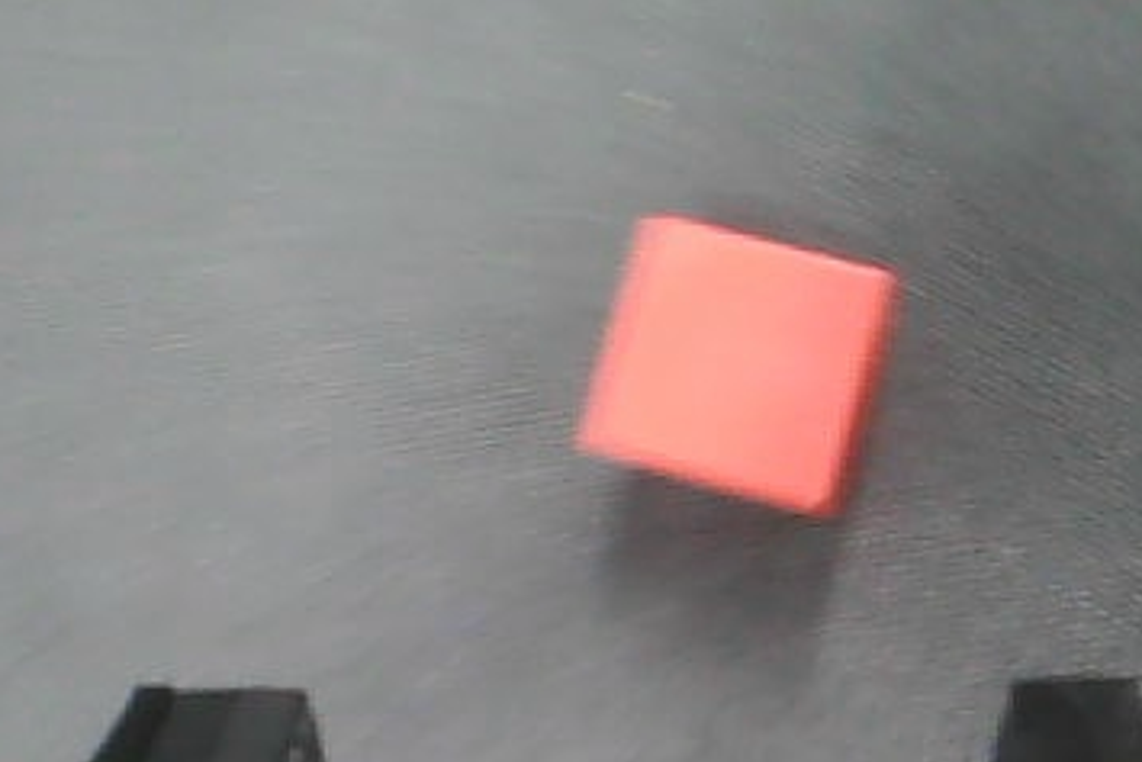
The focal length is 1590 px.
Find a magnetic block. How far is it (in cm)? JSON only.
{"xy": [744, 342], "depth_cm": 21.5}
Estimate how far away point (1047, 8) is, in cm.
25.1
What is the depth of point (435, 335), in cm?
25.6
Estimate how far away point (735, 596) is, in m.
0.245
